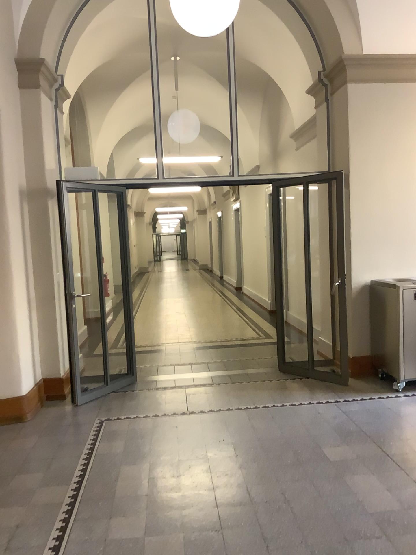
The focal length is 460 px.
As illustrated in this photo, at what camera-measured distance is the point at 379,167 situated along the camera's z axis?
15.6 feet

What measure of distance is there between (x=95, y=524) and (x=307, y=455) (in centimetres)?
145

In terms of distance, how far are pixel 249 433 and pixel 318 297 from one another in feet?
5.76

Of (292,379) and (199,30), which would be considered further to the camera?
(292,379)

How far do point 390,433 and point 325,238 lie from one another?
6.43ft

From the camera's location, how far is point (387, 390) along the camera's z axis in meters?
4.41

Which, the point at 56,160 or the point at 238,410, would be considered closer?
the point at 238,410

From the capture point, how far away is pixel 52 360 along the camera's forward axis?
15.2ft

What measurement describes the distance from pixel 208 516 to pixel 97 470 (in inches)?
36.2

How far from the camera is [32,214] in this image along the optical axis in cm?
431

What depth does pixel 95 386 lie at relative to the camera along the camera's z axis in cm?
467

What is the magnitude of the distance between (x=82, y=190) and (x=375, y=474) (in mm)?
3444

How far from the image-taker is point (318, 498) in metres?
2.62

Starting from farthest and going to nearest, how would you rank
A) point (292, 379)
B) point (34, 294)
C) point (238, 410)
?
point (292, 379), point (34, 294), point (238, 410)

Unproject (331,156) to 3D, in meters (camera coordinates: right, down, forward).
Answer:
(1.31, -1.22, 4.88)

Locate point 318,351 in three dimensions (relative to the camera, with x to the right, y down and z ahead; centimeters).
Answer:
(116, 83, 481)

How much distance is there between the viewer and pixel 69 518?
2555 millimetres

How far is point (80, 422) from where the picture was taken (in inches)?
153

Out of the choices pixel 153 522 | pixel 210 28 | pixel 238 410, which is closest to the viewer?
pixel 153 522

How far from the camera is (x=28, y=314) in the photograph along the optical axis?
4.17m

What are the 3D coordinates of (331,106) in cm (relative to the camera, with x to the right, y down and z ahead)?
(131, -174, 486)

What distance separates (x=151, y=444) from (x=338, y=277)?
2.33 metres
